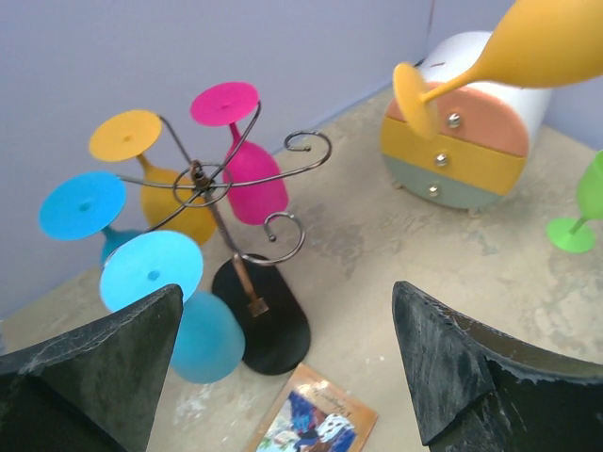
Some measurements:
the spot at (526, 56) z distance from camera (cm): 24.6
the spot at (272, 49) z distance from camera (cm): 69.0
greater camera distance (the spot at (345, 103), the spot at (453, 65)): spot at (345, 103)
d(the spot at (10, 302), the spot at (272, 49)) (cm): 66.7
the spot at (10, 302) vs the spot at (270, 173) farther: spot at (10, 302)
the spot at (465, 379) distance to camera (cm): 8.3
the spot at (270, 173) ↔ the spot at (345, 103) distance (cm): 52.7
